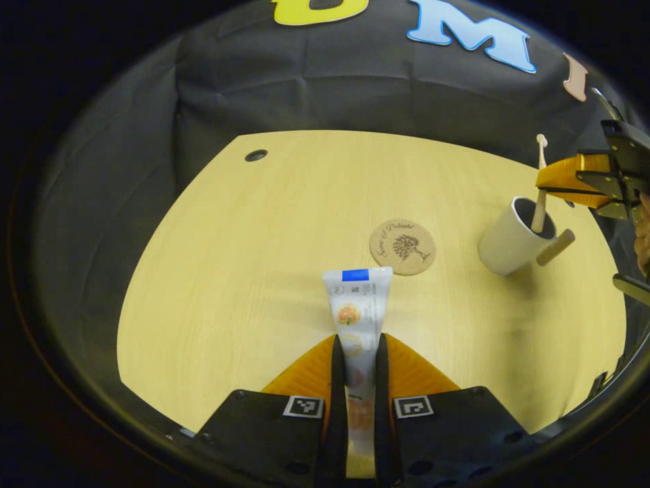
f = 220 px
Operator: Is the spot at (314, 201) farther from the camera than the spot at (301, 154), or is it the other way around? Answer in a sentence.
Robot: My answer is the spot at (301, 154).
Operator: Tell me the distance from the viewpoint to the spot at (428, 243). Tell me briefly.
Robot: Estimated at 300 millimeters.
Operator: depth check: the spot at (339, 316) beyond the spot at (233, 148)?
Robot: nope
